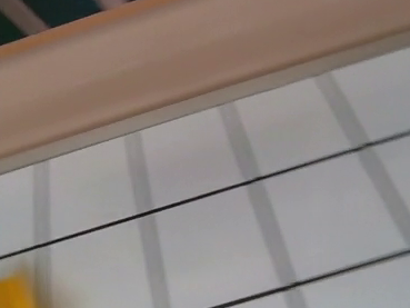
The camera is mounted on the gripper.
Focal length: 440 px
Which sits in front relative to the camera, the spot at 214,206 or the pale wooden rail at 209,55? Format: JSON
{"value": "spot at 214,206"}
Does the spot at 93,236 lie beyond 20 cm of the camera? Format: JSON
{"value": true}
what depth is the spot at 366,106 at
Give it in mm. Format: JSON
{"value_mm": 413}
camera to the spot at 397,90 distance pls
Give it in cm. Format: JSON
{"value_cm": 41.7}
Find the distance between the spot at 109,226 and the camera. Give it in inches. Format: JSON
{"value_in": 15.5}
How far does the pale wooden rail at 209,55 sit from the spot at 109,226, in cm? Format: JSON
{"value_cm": 19.3}
